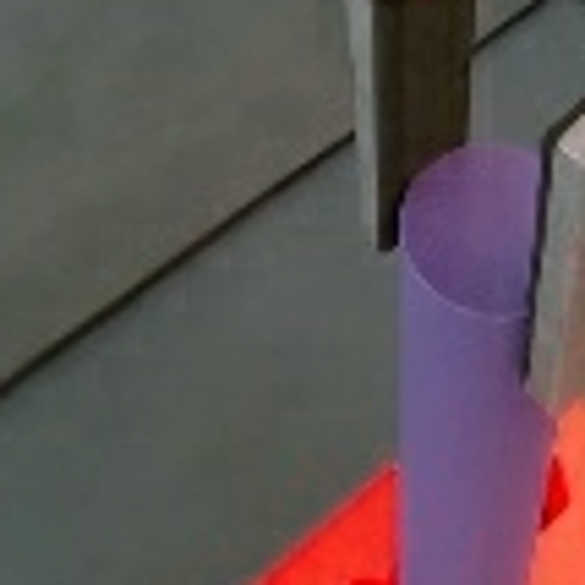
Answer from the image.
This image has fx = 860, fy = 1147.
**Question:** What distance is the spot at x=57, y=243 from the camera at?
**Answer:** 442 millimeters

**Question:** how far the long purple rod at x=461, y=516 from the spot at x=183, y=243
**Answer:** 309 millimeters

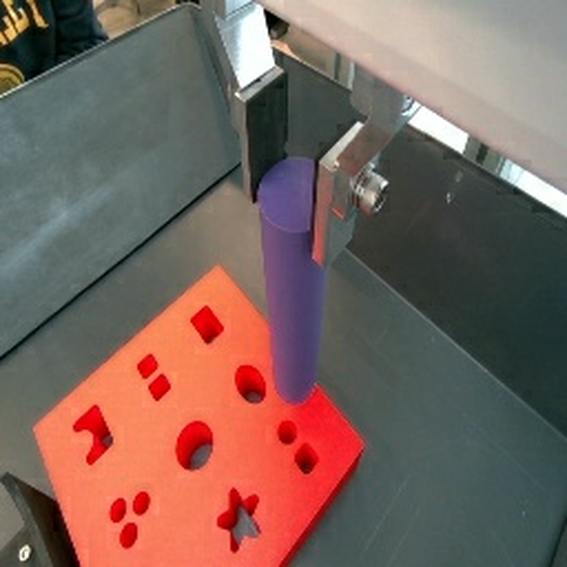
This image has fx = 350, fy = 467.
**Question:** What distance is the spot at x=133, y=80 from the camera at?
**Answer:** 514 millimeters

**Question:** how far the spot at x=145, y=528 from the rod at x=293, y=289
**Answer:** 234 millimeters

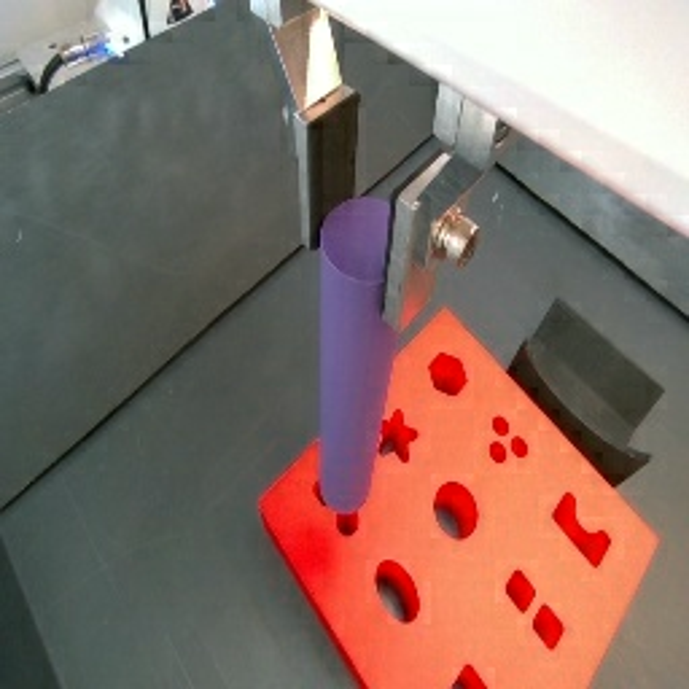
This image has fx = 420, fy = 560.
**Question:** What distance is the spot at x=332, y=154 from the camera at?
**Answer:** 148 millimeters

**Question:** how far the red block at x=577, y=579 from the spot at x=332, y=154
**Answer:** 312 millimeters

